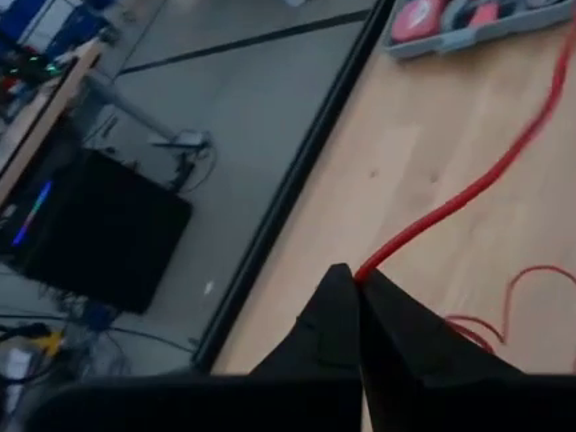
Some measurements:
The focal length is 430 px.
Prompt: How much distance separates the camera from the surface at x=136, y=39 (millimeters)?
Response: 4780 mm

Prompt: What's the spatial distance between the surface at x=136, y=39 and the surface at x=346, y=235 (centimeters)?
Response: 505.9 cm

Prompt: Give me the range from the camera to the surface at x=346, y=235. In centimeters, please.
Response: 42.3 cm

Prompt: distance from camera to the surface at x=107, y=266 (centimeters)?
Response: 199.0 cm

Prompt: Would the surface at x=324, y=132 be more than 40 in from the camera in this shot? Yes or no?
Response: no

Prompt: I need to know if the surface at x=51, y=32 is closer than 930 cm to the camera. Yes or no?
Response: yes

